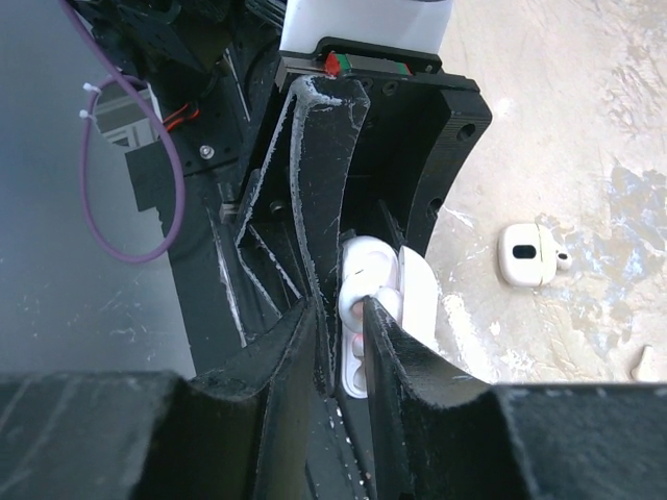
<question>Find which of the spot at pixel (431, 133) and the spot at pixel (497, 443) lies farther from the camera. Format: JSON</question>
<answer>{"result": "spot at pixel (431, 133)"}</answer>
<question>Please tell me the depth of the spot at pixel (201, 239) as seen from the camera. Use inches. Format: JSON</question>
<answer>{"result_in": 15.0}</answer>
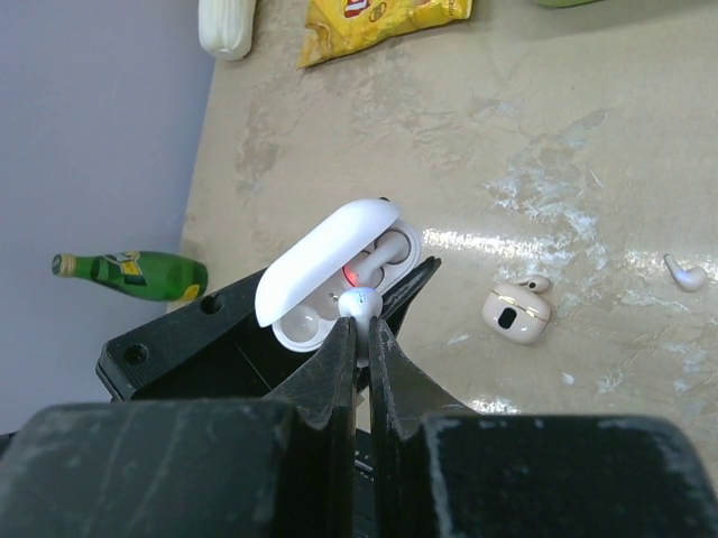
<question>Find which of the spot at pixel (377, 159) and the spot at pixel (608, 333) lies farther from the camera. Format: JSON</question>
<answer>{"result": "spot at pixel (377, 159)"}</answer>
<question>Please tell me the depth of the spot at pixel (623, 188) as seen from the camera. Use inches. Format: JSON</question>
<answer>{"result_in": 14.1}</answer>
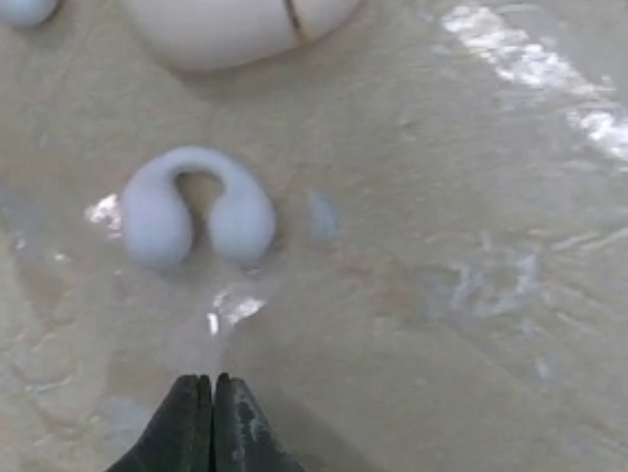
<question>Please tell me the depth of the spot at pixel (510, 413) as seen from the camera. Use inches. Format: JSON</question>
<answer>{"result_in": 6.4}</answer>
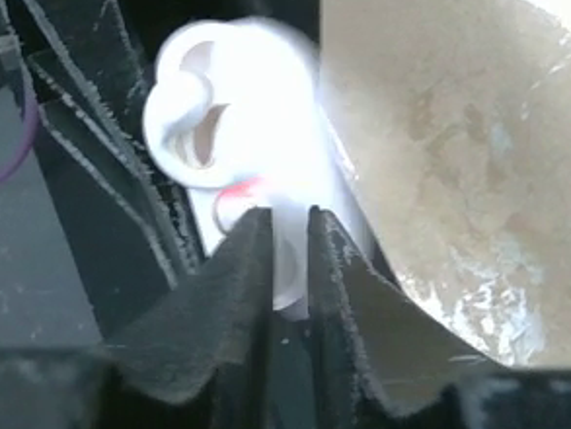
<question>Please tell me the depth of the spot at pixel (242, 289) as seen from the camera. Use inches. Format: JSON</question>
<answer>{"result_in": 4.2}</answer>
